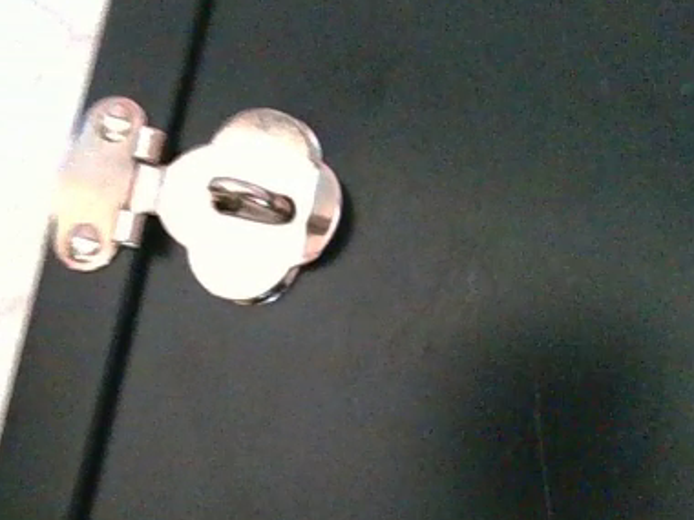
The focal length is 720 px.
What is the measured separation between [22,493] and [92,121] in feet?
0.161

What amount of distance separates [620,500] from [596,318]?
0.018 metres

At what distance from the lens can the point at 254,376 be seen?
0.084 metres

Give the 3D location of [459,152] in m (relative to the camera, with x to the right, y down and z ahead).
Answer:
(0.012, -0.012, 0.085)

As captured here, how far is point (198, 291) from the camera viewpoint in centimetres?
8.7

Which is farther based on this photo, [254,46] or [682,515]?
[254,46]

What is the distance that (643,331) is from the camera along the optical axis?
0.076m

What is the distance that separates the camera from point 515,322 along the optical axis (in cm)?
7.9

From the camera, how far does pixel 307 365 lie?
8.3 centimetres

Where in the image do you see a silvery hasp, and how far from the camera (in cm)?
(234, 225), 8.5 cm

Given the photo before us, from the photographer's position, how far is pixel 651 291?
0.077 m

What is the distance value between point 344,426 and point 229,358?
1.6 cm

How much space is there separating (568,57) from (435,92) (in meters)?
0.015

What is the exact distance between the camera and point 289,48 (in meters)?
0.093

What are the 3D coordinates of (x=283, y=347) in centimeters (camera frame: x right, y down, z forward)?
(-0.7, 1.0, 8.4)

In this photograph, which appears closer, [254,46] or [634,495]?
[634,495]

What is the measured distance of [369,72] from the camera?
0.090 m
